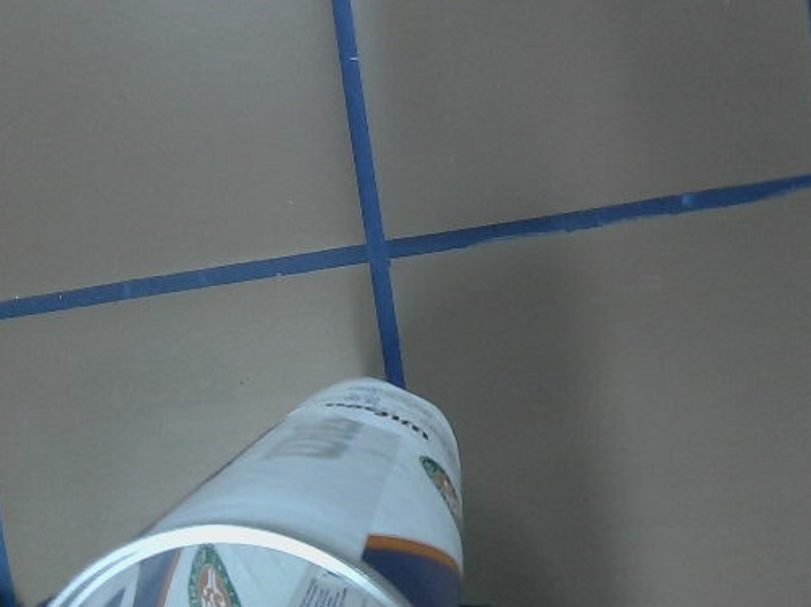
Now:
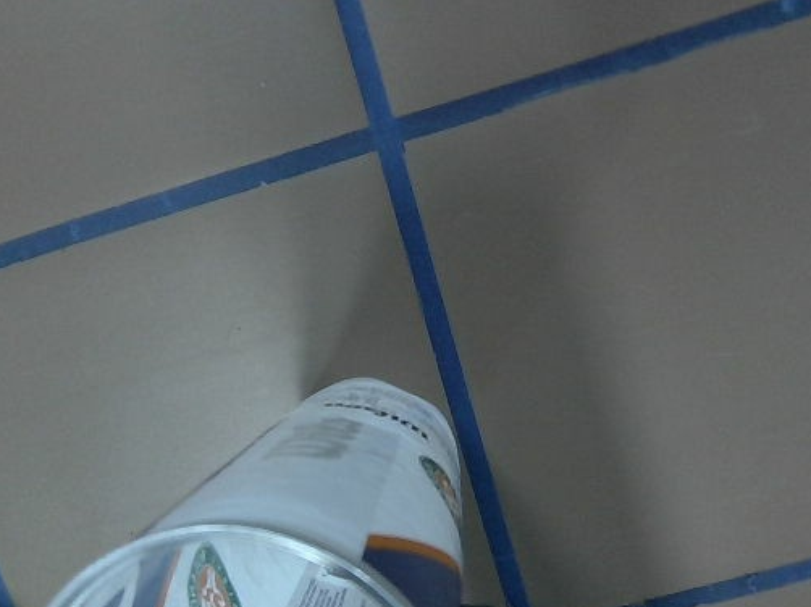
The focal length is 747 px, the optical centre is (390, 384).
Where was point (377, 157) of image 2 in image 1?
[368, 267]
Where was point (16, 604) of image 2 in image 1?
[16, 588]
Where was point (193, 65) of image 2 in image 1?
[240, 181]
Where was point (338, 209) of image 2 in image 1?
[333, 301]
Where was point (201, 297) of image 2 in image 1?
[216, 354]
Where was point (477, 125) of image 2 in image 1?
[447, 254]
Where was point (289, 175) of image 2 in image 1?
[300, 271]
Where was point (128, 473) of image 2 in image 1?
[131, 488]
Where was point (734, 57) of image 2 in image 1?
[644, 231]
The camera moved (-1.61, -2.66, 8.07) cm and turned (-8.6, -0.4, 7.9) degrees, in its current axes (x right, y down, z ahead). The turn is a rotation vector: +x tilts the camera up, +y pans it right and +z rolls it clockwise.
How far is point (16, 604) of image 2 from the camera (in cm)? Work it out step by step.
In image 1: (16, 588)
Lens distortion: small
Without the rotation = (16, 588) rotated by (8.6, 0.4, -7.9) degrees = (58, 518)
Shift in y = 518 − 604 = -86 px
Pixels from centre = 518 − 384 = 134 px
Depth = (focal length × move down − pixels from centre × move ahead) ÷ shift = (747 × (-2.66) − 134 × 8.07) ÷ (-86) = (-1987.02 − 1081.38) ÷ (-86) = -3068.4 ÷ (-86) = 35.7 cm
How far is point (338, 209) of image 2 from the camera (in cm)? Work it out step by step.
In image 1: (333, 301)
Lens distortion: small
Without the rotation = (333, 301) rotated by (8.6, 0.4, -7.9) degrees = (318, 194)
Shift in x = 318 − 338 = -20 px
Pixels from centre = 318 − 390 = -72 px
Depth = (focal length × move right − pixels from centre × move ahead) ÷ shift = (747 × (-1.61) − (-72) × 8.07) ÷ (-20) = (-1202.67 − (-581.04)) ÷ (-20) = -621.63 ÷ (-20) = 31.1 cm
